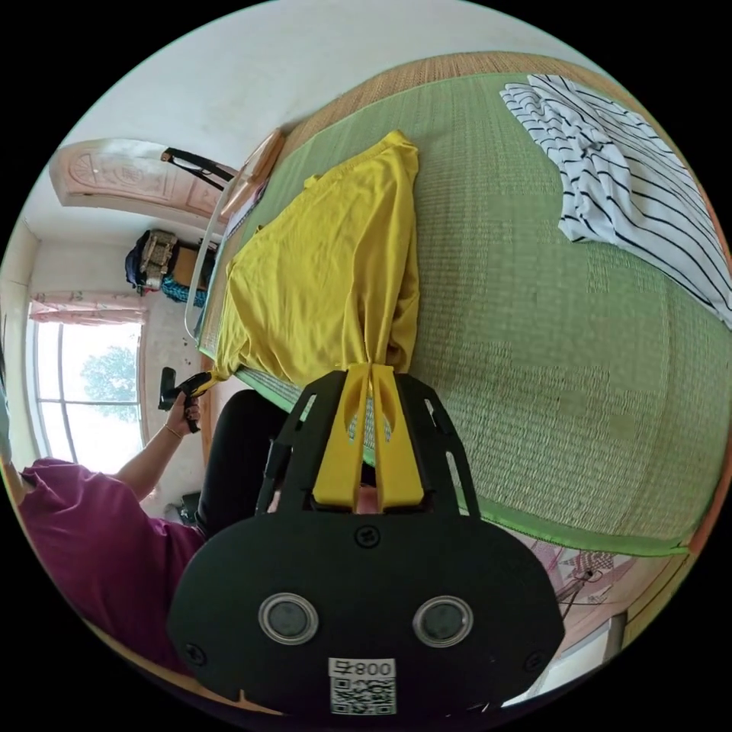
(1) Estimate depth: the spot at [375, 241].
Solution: 8.3 in
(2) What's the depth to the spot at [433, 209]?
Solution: 8.0 in
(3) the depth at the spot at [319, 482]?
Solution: 2.5 in
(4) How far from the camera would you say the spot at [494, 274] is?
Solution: 6.5 in
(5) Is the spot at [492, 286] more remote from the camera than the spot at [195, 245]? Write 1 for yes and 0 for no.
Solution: 0
